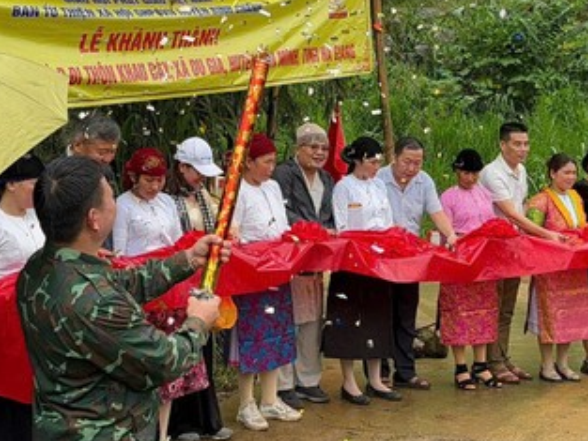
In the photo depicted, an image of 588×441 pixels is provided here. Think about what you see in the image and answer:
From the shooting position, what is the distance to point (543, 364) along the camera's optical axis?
793 cm

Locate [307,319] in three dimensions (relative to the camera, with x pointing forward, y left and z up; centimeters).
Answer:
(733, -7, -54)

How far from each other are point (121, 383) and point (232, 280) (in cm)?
275

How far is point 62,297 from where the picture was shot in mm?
3712

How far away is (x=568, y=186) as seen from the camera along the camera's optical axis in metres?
7.93

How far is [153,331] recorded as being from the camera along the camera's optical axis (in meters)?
3.75

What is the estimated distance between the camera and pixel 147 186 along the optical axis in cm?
654

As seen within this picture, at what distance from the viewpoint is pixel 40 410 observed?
3885mm

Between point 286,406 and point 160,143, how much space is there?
200 cm

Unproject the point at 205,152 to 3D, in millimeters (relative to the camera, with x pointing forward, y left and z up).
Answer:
(6684, 439, 339)

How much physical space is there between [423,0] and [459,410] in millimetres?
3853

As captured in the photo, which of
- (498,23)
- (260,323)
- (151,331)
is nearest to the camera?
(151,331)

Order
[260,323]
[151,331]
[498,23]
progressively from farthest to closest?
[498,23]
[260,323]
[151,331]

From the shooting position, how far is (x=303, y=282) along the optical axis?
7229mm

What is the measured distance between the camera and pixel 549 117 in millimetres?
13860

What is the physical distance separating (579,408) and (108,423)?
4.11 m

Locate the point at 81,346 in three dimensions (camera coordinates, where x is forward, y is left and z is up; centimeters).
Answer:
(370, 58, -34)

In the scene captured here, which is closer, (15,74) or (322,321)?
(15,74)

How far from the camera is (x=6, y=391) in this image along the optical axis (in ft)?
18.7

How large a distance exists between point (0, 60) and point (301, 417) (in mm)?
3407

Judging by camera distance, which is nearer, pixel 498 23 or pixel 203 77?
pixel 203 77

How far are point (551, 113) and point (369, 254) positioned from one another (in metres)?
7.62
